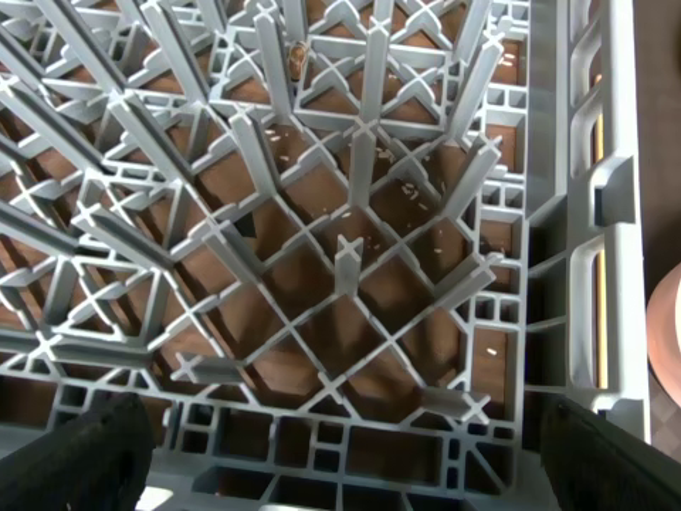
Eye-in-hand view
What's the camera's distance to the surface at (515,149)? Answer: 28.9cm.
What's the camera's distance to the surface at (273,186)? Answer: 26.2cm.
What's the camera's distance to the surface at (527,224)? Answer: 26.4cm.
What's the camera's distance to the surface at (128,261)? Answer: 26.4cm.
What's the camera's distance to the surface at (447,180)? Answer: 28.4cm.
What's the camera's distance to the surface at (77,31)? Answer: 24.1cm.
